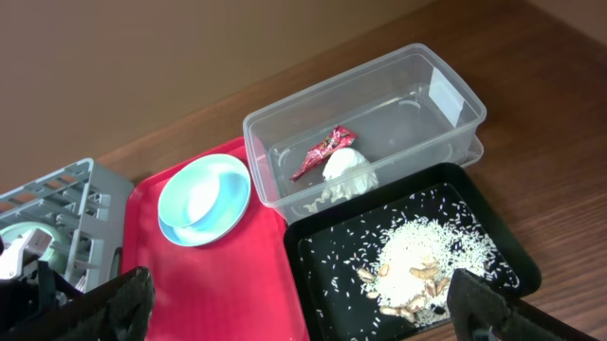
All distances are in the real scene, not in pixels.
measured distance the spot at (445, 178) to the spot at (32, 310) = 21.2in
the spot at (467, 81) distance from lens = 21.3in
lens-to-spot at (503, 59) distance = 21.4in
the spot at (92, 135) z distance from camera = 27.6in
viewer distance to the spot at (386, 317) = 15.0in
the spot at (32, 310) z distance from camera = 13.4in
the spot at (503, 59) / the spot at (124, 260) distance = 29.9in
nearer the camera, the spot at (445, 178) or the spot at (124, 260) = the spot at (445, 178)
